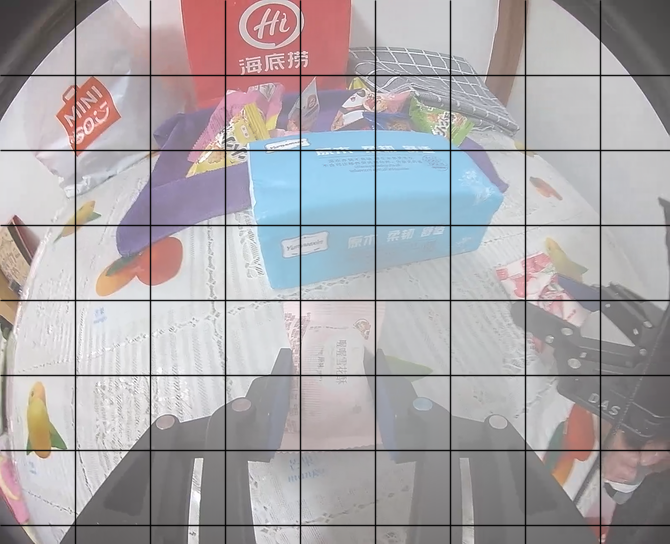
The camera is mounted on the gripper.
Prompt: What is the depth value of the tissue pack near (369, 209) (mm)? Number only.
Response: 119

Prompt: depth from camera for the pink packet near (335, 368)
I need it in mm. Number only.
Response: 104

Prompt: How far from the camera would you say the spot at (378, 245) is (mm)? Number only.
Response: 140

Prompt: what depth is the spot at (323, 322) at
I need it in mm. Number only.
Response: 117

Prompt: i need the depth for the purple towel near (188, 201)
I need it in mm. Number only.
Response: 166

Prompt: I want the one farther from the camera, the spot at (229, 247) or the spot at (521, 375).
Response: spot at (229, 247)

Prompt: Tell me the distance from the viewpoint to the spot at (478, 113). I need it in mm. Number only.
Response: 299

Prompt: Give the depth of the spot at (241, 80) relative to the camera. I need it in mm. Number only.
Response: 249

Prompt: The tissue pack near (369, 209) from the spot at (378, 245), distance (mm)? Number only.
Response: 27

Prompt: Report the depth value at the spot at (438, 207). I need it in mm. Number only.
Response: 128

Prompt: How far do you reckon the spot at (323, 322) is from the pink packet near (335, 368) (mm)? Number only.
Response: 23

